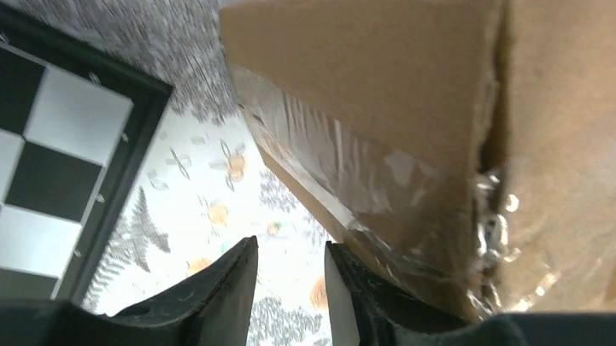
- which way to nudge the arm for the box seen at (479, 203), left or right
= right
